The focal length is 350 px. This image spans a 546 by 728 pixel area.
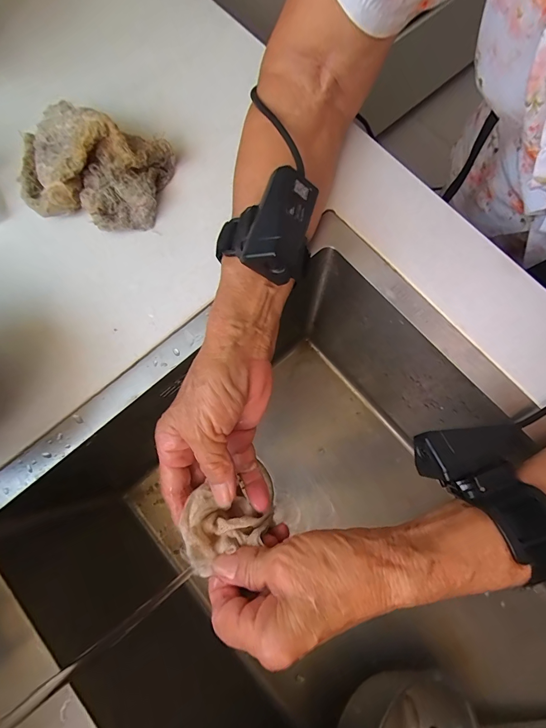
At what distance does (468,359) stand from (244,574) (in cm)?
23.0

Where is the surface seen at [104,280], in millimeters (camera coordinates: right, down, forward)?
(-139, -69, 286)

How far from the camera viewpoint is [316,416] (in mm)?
674

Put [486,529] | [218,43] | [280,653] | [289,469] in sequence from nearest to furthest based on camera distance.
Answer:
1. [280,653]
2. [486,529]
3. [218,43]
4. [289,469]

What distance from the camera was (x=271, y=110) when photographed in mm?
257

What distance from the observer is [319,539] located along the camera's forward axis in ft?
0.667

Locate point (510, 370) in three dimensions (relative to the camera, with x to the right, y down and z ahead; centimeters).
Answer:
(18.8, 0.5, 27.4)

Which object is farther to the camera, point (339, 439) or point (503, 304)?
point (339, 439)

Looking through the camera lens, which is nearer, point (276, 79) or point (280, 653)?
point (280, 653)

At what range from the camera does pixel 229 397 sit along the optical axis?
224mm

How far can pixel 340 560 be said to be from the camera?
0.629 feet

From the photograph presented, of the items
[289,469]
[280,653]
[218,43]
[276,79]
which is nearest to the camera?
[280,653]

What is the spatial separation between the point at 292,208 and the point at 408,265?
136 millimetres

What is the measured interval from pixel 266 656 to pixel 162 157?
0.360m

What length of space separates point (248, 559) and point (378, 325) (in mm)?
228

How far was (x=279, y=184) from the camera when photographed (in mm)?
218

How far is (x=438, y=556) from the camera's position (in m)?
0.193

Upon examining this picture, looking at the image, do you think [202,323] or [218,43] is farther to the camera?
[218,43]

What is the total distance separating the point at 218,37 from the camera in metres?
0.358

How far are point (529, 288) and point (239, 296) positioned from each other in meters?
0.242

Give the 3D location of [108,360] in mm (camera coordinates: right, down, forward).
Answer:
(-130, -3, 273)

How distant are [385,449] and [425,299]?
17.72 inches

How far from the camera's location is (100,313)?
0.923 ft
